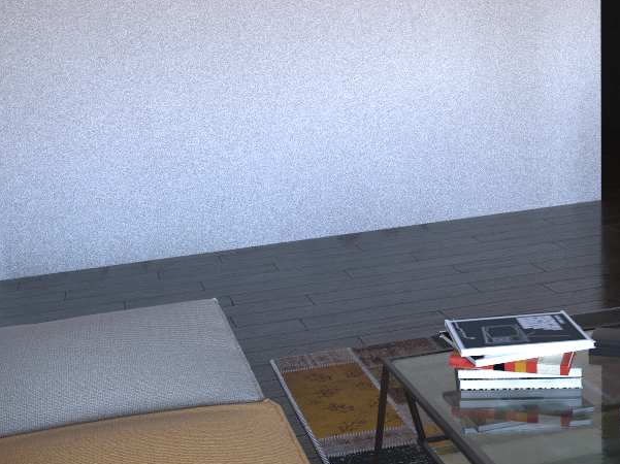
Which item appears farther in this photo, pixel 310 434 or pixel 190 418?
pixel 310 434

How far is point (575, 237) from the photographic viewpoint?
467 centimetres

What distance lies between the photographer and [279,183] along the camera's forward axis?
16.3 feet

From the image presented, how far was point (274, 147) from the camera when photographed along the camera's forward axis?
4929mm

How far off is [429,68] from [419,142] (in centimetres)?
40

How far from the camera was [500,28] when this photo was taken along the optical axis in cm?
509

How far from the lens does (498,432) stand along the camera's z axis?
1766 mm

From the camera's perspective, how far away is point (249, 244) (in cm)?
501

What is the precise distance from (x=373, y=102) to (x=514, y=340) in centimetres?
318

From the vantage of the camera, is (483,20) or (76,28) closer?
(76,28)

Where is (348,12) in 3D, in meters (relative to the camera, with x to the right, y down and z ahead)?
(0.20, -1.15, 4.87)

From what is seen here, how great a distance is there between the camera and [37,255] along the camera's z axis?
4.75 meters

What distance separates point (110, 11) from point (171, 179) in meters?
0.92

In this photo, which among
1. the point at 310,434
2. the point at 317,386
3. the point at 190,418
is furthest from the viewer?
the point at 317,386

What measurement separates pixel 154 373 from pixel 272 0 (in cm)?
296

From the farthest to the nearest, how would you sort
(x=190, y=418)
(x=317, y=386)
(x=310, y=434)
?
1. (x=317, y=386)
2. (x=310, y=434)
3. (x=190, y=418)

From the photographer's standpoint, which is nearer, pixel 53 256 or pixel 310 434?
pixel 310 434

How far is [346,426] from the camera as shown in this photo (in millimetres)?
2738

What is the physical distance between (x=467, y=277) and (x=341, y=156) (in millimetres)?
1197

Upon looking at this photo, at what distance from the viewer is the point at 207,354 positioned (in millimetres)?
2397

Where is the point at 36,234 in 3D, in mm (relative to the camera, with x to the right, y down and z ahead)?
(-1441, 13, 4726)

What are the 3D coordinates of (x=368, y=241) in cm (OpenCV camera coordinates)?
(31, 5, 492)

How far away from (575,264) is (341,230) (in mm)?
1356
